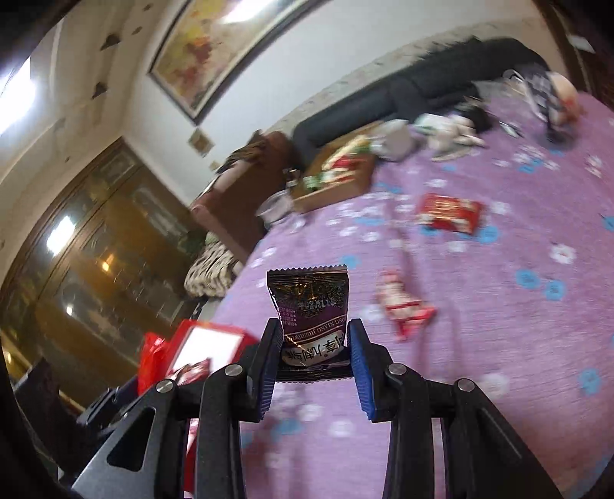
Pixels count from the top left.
(1) Pixel [201, 161] to pixel [297, 427], how far? [m] Roughly is fine.
Solution: 2.8
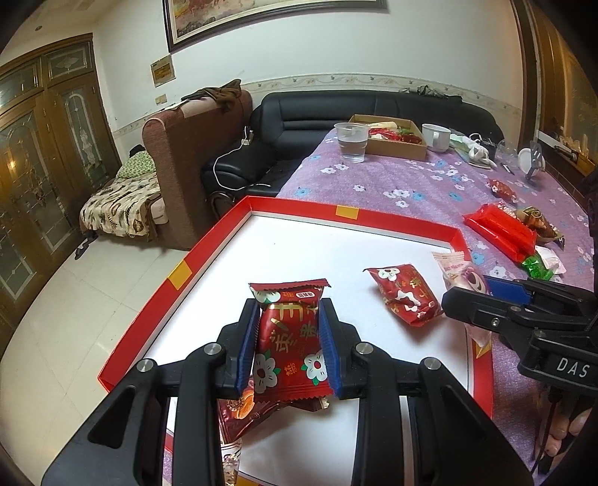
(2) Pixel [286, 54] to pixel [480, 212], how far? [m] Roughly is fine.
Solution: 1.8
